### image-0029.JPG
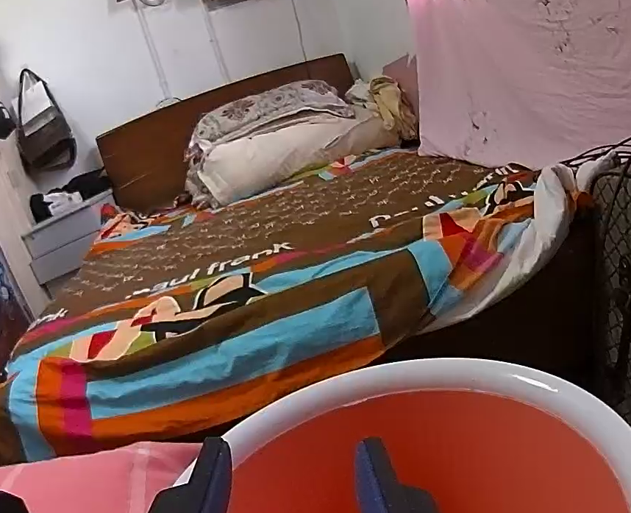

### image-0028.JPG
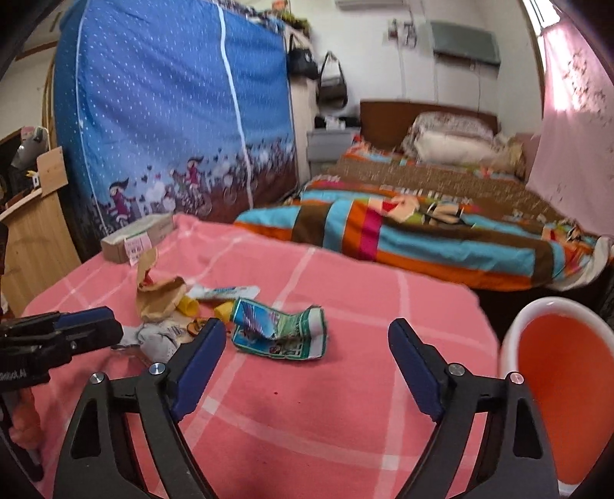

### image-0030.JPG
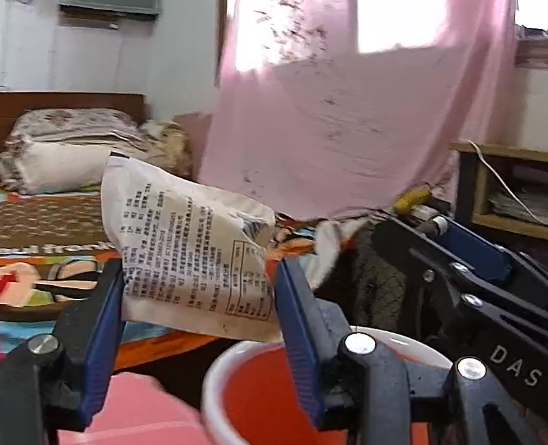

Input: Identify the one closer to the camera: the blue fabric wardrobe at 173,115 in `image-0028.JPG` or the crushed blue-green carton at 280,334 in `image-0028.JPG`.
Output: The crushed blue-green carton
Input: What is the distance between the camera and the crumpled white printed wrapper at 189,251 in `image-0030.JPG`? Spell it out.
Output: Eleven centimetres
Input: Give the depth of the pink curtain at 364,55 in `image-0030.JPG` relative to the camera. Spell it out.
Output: One hundred twenty-four centimetres
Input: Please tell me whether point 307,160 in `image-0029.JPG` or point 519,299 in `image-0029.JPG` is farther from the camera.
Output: Point 307,160 in `image-0029.JPG`
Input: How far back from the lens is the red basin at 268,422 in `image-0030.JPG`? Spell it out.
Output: Forty-six centimetres
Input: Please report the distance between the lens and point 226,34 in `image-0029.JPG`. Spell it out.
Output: Two hundred thirty-one centimetres
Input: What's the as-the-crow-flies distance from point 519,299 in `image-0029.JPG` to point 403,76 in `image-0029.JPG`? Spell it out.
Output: One hundred sixty-one centimetres
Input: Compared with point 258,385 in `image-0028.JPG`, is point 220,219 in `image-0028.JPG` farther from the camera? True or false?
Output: True
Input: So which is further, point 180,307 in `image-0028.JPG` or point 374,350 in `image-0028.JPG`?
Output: Point 180,307 in `image-0028.JPG`
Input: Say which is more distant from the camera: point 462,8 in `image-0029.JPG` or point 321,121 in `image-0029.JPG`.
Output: Point 321,121 in `image-0029.JPG`
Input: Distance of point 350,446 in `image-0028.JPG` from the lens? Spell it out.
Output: Nine centimetres
